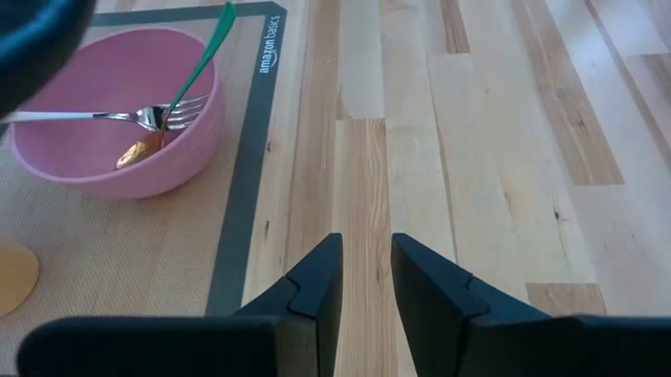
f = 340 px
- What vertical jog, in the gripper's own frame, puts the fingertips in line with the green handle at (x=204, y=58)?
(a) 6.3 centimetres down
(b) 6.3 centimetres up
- (b) 6.3 centimetres up
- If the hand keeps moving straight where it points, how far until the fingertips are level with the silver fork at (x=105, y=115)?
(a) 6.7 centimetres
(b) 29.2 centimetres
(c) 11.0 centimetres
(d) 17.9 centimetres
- (d) 17.9 centimetres
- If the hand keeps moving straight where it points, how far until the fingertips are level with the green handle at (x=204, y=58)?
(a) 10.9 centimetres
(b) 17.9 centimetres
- (b) 17.9 centimetres
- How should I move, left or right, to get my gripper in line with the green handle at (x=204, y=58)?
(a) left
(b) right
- (a) left
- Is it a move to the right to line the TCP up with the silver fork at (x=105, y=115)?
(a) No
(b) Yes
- (a) No
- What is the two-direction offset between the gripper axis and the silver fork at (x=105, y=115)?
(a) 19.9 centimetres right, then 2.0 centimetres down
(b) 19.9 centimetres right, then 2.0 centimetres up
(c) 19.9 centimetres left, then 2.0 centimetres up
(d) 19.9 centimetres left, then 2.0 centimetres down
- (c) 19.9 centimetres left, then 2.0 centimetres up
